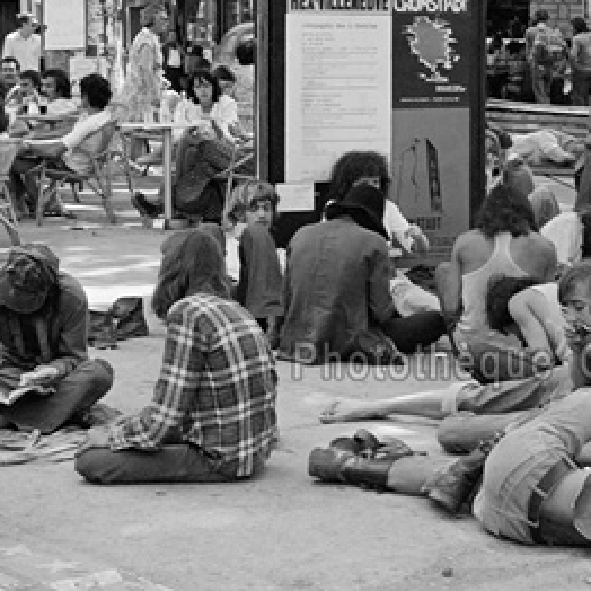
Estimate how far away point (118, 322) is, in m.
10.586
